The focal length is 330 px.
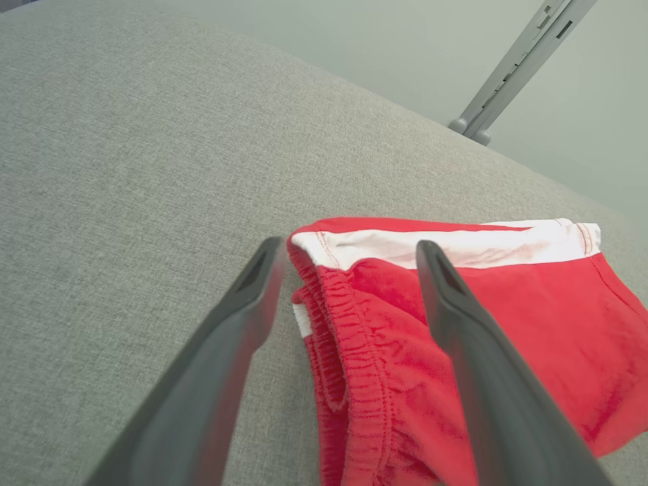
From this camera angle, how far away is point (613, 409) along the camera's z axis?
20.2cm

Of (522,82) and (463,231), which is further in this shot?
(522,82)

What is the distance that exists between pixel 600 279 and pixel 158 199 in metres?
0.364

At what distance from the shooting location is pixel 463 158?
1.186 ft

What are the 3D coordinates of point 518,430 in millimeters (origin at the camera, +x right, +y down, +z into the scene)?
(34, 33, 55)

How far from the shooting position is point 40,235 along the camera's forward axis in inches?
6.84

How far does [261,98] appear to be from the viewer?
29.4 centimetres

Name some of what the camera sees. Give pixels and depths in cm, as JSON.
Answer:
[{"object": "garment", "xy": [550, 318], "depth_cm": 22.9}]

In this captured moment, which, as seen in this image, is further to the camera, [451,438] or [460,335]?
[451,438]

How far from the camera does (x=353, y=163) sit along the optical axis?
0.920 ft

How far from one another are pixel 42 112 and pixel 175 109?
0.084 m

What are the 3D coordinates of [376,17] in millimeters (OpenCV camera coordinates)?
(103, -445, 617)

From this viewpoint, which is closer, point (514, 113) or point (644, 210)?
point (514, 113)

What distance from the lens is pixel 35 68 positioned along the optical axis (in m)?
0.238

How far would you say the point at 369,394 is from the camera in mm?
134

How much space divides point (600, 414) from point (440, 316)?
212 millimetres

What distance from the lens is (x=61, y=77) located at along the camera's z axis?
9.42 inches

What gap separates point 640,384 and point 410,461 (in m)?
0.205
